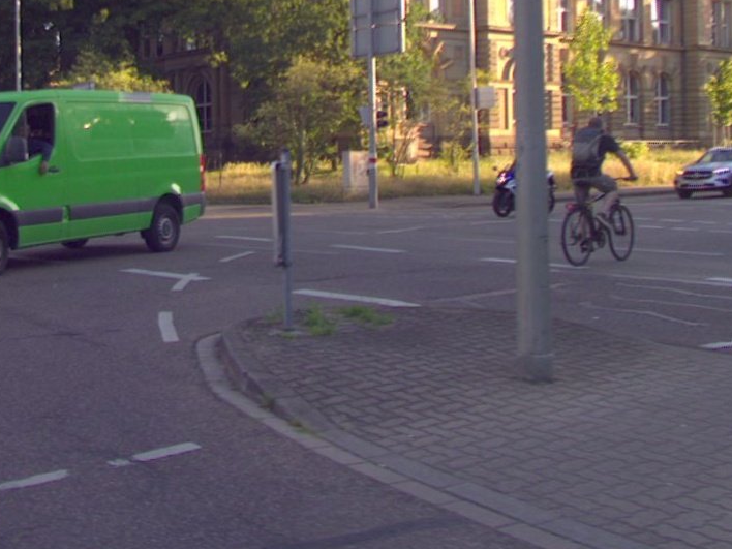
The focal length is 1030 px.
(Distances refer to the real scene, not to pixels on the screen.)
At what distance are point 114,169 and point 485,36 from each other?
41722 mm

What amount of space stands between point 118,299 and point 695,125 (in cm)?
6218

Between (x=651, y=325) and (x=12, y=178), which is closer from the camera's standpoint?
(x=651, y=325)

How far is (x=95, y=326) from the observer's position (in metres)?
8.65

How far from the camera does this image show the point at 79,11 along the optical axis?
146ft

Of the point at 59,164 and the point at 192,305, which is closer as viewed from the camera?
the point at 192,305

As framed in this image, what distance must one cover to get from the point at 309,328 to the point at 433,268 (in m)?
5.22

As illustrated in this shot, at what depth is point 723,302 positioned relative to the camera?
10294 mm

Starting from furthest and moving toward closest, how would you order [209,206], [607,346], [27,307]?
[209,206]
[27,307]
[607,346]

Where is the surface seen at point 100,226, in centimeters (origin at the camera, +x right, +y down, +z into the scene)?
(-361, -60, 1376)

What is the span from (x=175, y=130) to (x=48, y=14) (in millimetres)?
32541

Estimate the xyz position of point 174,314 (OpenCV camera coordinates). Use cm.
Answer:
(-173, 37, 925)

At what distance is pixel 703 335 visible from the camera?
28.4ft

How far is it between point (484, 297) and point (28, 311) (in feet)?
14.3

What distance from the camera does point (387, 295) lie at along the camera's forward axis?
10392mm

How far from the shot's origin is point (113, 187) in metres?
13.9

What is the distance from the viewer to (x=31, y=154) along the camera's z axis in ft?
40.0

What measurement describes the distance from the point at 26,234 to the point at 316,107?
2153 cm

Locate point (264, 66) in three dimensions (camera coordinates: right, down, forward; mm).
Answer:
(-3780, -7506, 38145)

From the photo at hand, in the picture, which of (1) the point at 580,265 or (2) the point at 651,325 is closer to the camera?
(2) the point at 651,325

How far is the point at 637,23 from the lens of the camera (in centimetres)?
6485

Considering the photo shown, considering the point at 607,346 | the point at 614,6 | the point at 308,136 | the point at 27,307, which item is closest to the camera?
the point at 607,346

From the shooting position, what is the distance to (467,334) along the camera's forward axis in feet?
25.9
